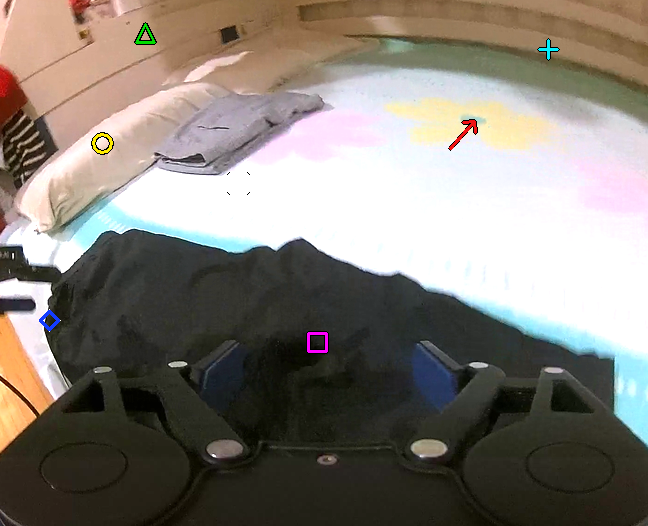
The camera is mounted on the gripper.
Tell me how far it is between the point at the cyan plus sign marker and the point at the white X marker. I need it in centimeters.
about 100.0 centimetres
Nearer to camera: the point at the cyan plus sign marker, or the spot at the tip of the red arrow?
the spot at the tip of the red arrow
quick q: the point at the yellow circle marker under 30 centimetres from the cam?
nope
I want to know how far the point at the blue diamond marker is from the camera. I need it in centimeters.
about 29.7 centimetres
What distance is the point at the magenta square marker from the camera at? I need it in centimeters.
about 25.3 centimetres
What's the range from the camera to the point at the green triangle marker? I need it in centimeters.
about 75.1 centimetres
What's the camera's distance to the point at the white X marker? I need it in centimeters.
about 48.4 centimetres
